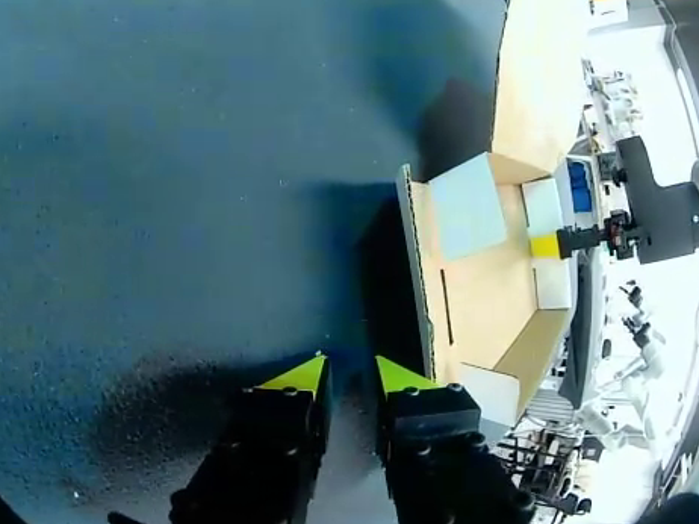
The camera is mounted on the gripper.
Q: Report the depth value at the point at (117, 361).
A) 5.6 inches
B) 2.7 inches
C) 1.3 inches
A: B
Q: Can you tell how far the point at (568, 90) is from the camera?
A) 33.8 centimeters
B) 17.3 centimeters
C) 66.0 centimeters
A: B
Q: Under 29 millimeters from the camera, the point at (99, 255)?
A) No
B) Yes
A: A
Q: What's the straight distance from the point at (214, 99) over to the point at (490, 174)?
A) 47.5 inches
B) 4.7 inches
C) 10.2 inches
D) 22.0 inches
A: B
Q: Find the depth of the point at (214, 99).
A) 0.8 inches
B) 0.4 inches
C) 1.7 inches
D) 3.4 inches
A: D
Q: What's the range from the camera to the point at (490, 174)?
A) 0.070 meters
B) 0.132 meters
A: B
